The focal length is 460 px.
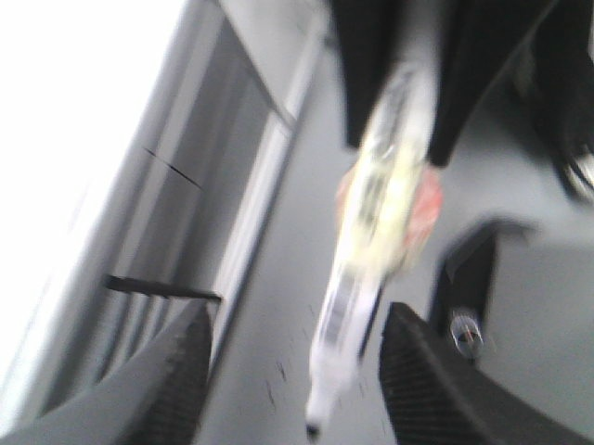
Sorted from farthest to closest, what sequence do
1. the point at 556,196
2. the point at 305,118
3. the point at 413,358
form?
the point at 305,118, the point at 556,196, the point at 413,358

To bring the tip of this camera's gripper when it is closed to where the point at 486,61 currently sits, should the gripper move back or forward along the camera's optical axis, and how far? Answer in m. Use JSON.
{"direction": "back", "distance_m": 0.022}

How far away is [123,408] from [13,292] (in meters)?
0.276

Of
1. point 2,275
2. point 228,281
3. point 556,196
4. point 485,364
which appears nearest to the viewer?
point 2,275

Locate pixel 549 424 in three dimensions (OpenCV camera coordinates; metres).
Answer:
(0.037, 0.032, 0.068)

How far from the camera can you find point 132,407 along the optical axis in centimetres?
6.8

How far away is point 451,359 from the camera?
0.087m

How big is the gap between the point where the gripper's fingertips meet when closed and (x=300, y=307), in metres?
0.976

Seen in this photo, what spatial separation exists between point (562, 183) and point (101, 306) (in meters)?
0.991

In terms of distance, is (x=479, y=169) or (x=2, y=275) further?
(x=479, y=169)

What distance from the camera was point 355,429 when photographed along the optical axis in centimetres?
98.1

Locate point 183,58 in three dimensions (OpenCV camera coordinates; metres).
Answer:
(-0.109, -0.138, 0.437)

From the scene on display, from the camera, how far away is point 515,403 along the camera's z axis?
74mm

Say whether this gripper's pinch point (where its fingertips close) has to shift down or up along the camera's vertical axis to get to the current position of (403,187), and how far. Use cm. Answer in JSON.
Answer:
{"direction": "up", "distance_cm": 3.7}

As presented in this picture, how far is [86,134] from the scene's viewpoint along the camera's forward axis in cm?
31.6

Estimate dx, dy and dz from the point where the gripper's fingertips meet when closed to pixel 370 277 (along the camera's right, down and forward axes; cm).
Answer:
(1.9, -1.4, 0.1)

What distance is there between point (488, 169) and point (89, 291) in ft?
3.052

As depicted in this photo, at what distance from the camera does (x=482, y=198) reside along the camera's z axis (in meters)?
1.050

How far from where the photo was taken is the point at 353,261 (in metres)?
0.117

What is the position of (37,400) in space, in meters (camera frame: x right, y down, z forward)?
(-0.183, 0.139, 0.324)

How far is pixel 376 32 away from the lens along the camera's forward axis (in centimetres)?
9.7

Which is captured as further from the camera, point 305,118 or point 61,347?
point 305,118

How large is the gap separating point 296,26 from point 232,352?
0.733m

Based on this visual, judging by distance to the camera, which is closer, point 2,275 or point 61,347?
point 2,275

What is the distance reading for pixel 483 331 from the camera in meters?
0.839

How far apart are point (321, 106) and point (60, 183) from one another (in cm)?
93.9

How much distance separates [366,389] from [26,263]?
85.2cm
